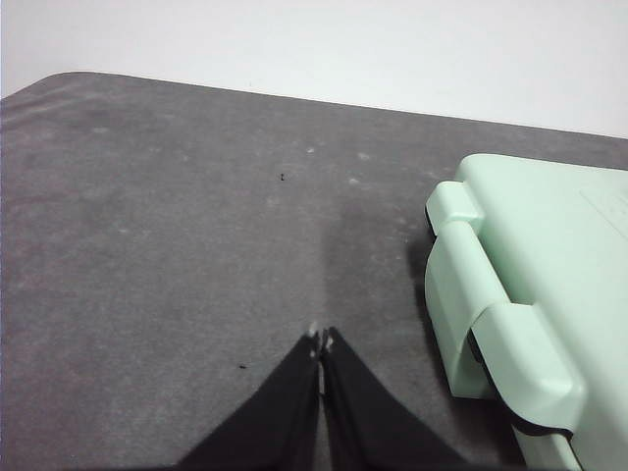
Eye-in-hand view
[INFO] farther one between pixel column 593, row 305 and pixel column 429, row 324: pixel column 429, row 324
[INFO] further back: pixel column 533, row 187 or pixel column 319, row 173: pixel column 319, row 173
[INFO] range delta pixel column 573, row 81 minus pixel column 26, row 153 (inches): 9.9
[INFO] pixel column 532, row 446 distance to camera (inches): 7.8
